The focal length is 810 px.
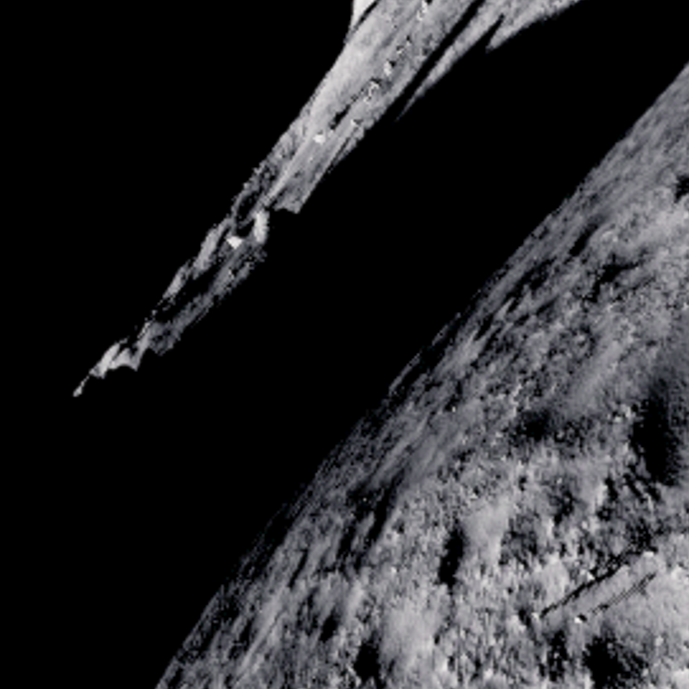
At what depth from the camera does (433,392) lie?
35.6 ft

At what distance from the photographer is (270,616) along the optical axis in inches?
362

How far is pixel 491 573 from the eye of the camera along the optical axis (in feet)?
16.9

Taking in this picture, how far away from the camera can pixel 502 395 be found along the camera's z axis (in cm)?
772

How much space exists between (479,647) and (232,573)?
31.3 ft

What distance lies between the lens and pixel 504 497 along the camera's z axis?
18.8 ft

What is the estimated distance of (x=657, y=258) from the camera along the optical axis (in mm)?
6866

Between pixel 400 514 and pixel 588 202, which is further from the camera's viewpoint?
pixel 588 202

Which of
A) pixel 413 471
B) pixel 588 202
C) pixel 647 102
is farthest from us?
pixel 647 102

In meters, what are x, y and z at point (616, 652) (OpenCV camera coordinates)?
(1.15, 1.32, 3.59)

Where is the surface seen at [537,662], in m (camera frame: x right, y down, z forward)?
(0.93, 1.56, 4.06)

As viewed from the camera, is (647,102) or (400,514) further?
(647,102)

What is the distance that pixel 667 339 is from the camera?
5374mm

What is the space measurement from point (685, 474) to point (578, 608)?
0.83m

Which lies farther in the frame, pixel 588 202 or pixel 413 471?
pixel 588 202

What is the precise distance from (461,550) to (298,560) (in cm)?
456

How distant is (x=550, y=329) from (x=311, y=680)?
3.96 metres

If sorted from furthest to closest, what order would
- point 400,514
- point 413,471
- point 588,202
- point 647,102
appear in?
point 647,102 → point 588,202 → point 413,471 → point 400,514

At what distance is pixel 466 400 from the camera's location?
879 centimetres

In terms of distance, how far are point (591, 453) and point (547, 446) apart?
66 centimetres

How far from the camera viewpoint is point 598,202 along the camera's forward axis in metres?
11.7

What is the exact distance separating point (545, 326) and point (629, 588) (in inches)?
189

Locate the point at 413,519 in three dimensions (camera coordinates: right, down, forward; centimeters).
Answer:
(58, 154, 719)
